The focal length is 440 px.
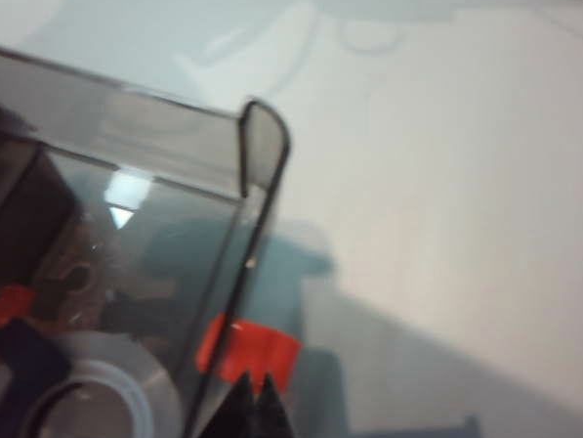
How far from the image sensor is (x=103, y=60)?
0.892ft

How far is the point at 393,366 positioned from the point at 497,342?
0.051 meters

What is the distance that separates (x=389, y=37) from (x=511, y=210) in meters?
0.147

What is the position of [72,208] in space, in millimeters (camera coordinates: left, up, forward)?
(103, 5, 212)

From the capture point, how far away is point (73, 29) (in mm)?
282

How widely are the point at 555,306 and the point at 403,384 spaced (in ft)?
0.287

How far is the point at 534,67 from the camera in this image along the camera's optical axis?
11.91 inches

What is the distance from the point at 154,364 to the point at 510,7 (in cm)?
34.9

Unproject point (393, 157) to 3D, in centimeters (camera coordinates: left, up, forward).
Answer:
(-5.8, 3.5, 25.2)

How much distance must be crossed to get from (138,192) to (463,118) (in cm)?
19.5

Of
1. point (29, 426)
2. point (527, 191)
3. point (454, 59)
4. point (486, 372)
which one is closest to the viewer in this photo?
point (29, 426)

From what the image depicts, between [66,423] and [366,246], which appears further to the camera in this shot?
[366,246]

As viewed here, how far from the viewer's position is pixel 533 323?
0.208 meters

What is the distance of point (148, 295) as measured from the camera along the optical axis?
7.73 inches

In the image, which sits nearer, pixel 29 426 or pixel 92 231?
pixel 29 426

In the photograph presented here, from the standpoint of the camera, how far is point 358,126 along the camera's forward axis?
262 millimetres

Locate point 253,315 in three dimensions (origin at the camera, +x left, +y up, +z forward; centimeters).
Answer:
(1.7, -4.3, 20.1)

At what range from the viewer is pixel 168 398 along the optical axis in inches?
6.88

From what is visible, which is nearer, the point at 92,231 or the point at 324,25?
the point at 92,231

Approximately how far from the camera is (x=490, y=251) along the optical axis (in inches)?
8.91

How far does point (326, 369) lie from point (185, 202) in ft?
0.339

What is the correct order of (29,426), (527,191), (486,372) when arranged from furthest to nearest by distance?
(527,191)
(486,372)
(29,426)

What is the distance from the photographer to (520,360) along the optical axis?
19.9cm
